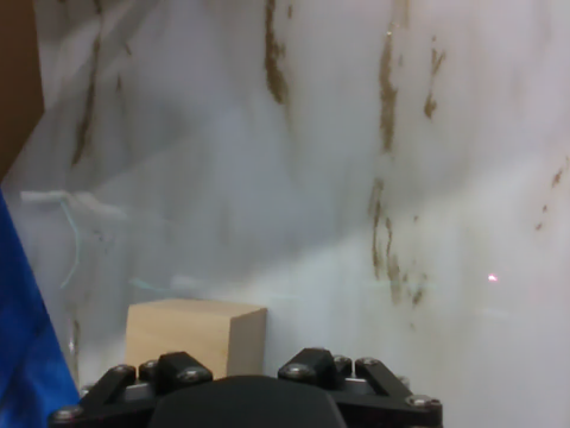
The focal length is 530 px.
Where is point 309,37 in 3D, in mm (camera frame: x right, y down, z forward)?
(15, -110, 337)

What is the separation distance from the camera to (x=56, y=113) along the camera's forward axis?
0.387 meters

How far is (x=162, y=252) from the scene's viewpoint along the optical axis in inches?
13.89

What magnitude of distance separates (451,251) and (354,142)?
3.29 inches

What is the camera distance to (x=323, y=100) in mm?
331

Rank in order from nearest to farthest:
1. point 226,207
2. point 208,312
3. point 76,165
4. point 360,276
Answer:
point 208,312
point 360,276
point 226,207
point 76,165

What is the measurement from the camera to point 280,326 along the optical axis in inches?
12.80

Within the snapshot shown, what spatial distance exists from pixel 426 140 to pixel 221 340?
0.160 meters

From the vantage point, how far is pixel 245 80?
13.66 inches

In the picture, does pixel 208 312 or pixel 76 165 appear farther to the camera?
pixel 76 165

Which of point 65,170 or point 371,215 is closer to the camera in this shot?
point 371,215

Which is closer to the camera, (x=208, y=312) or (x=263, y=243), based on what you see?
(x=208, y=312)

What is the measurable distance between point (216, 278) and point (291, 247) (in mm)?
53

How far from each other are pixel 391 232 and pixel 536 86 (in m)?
0.109

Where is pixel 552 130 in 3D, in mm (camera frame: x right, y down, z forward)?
(141, -44, 293)

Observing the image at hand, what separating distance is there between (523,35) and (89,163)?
28.5cm

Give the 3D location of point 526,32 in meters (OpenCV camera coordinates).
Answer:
(0.132, -0.099, 0.302)

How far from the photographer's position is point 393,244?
311 mm

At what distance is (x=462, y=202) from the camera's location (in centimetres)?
30.2

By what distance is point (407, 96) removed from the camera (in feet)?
1.038

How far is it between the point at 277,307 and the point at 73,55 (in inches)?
9.38

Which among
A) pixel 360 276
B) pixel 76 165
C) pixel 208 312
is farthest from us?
pixel 76 165

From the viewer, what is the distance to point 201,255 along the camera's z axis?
0.344 m
